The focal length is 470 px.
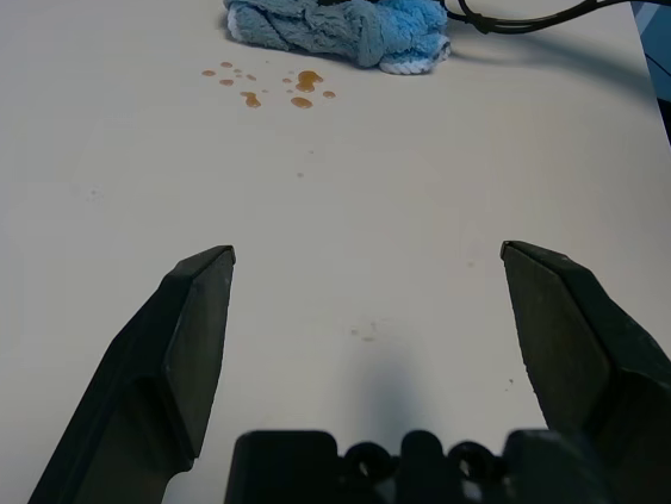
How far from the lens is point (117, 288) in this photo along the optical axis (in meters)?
0.187

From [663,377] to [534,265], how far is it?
0.124ft

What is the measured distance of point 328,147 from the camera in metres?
0.278

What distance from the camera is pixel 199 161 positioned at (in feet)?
0.822

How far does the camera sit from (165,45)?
1.077 ft

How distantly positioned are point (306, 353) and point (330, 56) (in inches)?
10.14

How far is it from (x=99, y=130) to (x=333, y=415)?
0.650 ft

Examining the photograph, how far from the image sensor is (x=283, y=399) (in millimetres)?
169

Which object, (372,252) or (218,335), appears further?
(372,252)

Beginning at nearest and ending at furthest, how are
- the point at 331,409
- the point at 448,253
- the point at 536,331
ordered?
the point at 536,331 < the point at 331,409 < the point at 448,253

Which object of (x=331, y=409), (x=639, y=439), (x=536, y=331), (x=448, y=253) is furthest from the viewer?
(x=448, y=253)

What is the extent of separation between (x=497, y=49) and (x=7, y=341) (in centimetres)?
41.5

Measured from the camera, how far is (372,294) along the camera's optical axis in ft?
0.682

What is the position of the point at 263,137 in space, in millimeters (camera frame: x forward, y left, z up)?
(275, 42, 67)

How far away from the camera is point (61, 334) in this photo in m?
0.171

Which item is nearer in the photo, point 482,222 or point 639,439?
point 639,439

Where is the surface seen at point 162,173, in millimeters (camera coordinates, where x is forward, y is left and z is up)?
(239, 88, 40)

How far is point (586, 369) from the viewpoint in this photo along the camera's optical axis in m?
0.084

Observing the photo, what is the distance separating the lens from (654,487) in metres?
0.073

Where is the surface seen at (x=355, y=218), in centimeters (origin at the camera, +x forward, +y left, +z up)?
(24.0, -1.0, 1.7)

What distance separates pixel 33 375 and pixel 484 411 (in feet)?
0.526

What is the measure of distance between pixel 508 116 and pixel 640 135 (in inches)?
4.00

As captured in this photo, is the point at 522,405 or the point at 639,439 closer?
the point at 639,439
